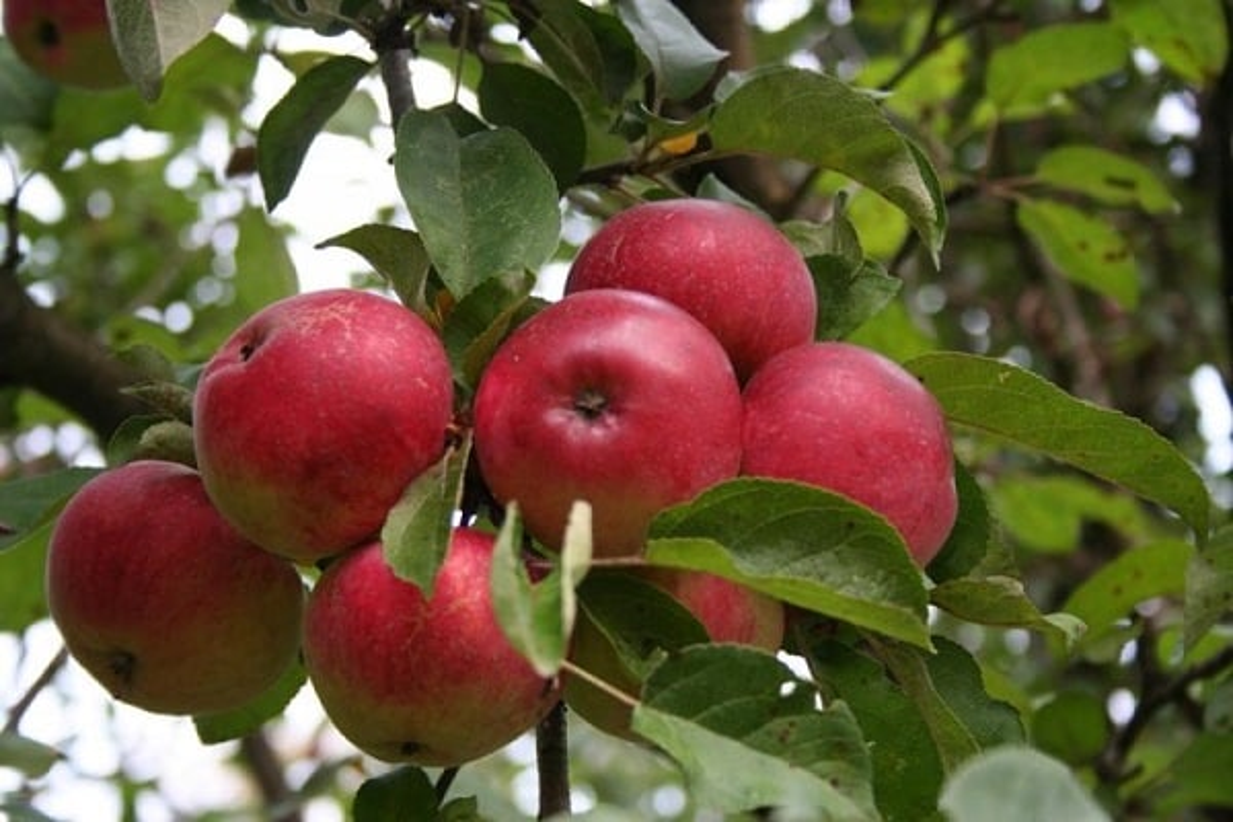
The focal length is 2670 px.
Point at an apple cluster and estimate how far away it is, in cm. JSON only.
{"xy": [547, 440], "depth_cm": 68.0}
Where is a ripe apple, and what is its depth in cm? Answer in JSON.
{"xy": [321, 420], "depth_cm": 68.8}
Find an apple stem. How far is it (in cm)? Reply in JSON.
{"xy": [599, 683], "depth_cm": 65.5}
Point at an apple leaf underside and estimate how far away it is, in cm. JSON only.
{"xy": [1065, 430], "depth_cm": 76.6}
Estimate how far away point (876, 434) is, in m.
0.709
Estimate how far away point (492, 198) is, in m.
0.763
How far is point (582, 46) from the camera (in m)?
0.852
